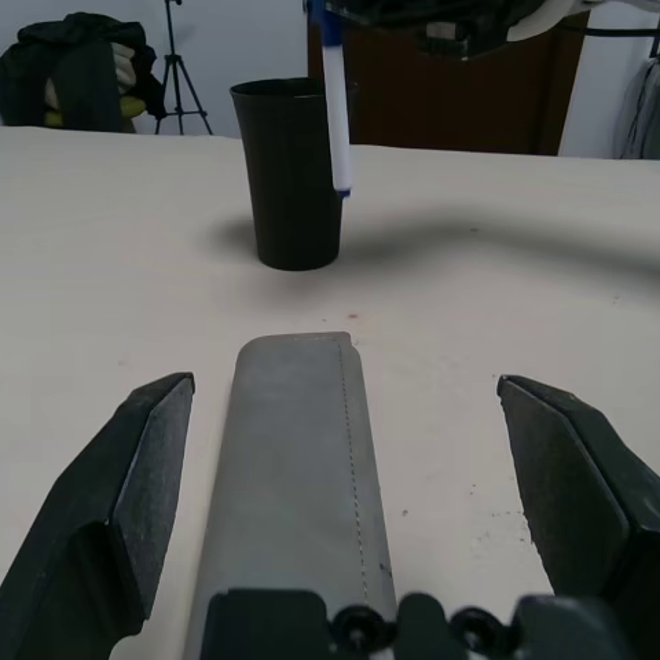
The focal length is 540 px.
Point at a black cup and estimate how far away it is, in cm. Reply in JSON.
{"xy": [281, 113], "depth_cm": 31.1}
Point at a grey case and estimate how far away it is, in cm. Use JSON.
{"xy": [296, 514], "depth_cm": 16.8}
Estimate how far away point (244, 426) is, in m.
0.203
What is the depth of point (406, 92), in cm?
193.1
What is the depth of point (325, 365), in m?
0.232
